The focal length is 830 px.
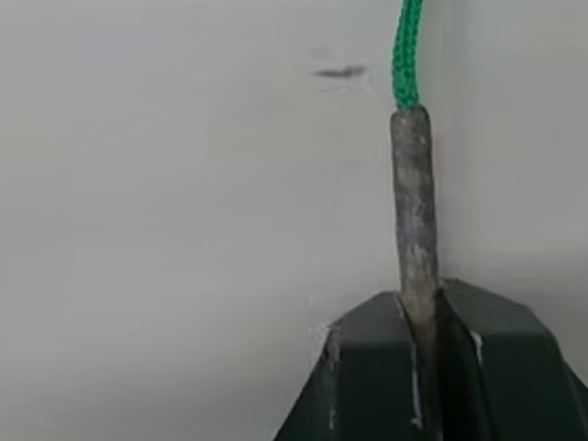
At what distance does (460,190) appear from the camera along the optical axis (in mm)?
103

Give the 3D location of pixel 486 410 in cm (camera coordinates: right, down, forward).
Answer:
(1.6, 1.6, 6.8)

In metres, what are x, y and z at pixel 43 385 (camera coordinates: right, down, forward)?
(-0.032, 0.021, 0.105)

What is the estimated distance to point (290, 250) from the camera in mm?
104

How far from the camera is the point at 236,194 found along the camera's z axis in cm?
10.7

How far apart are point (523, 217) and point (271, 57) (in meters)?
0.04

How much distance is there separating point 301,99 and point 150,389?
41mm

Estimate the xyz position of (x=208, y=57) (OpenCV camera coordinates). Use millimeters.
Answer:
(-11, -21, 111)

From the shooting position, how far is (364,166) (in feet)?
0.34

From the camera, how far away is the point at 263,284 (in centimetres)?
10.3

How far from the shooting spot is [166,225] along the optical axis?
0.11m

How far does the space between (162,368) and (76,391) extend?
0.038 feet

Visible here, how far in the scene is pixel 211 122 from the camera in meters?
0.11

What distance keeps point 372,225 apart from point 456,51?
26mm

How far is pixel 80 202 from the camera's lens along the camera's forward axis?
0.11m

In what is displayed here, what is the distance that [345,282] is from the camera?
102 mm

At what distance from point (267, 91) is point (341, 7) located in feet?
0.05
